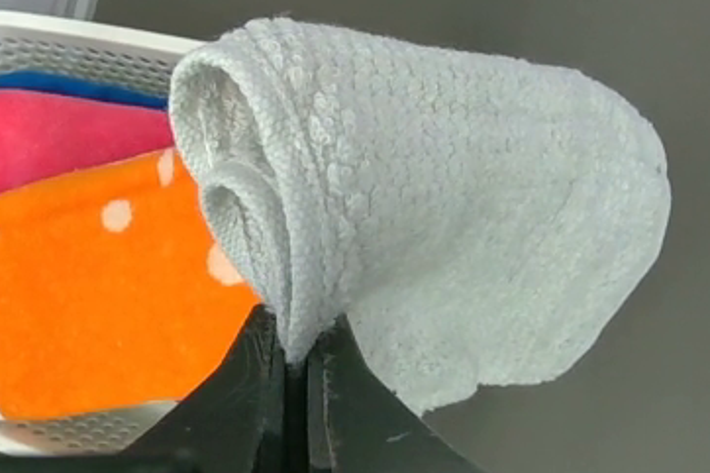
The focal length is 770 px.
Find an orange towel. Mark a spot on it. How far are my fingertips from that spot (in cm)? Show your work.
Where the fingertips would meet: pixel (299, 323), depth ~ 14.9 cm
Orange towel: pixel (91, 291), depth ~ 39.3 cm
Forward = object depth - fingertip depth = 39.3 - 14.9 = 24.4 cm
Right of the fingertips ~ -10.5 cm
Down from the fingertips ~ 1.5 cm
Distance = sqrt(forward**2 + right**2 + down**2) = sqrt(24.4**2 + (-10.5)**2 + 1.5**2) = 26.6 cm
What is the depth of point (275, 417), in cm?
9.1
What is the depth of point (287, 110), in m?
0.125
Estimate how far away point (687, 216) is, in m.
0.422
